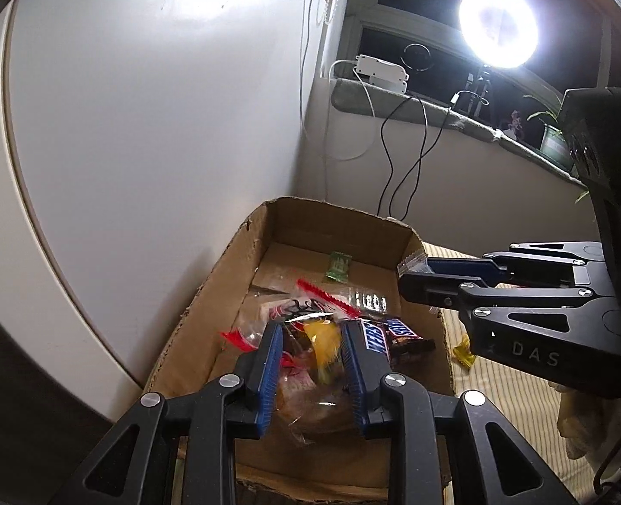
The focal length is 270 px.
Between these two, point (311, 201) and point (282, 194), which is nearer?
point (311, 201)

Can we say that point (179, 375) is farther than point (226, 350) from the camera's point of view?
No

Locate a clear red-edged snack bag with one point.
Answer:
(304, 320)

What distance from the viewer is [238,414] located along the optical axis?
0.217 feet

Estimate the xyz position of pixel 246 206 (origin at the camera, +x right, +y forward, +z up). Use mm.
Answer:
(-89, 363, 65)

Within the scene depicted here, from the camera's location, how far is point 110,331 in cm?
12.9

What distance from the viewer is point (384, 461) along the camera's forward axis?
0.458 ft

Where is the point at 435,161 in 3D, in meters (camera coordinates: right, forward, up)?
(0.309, 0.581, 0.229)

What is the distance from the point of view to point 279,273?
272 millimetres

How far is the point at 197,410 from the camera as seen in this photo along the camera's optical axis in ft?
0.20

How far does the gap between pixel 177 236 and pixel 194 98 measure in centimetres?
11.2

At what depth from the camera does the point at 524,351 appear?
0.06m

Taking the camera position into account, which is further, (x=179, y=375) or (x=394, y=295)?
(x=394, y=295)

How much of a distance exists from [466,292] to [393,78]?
0.65m

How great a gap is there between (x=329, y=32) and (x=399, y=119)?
285 millimetres

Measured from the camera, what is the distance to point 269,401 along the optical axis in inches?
3.03

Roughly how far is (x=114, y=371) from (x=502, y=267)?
9.96 inches

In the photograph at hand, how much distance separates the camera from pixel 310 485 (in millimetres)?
122
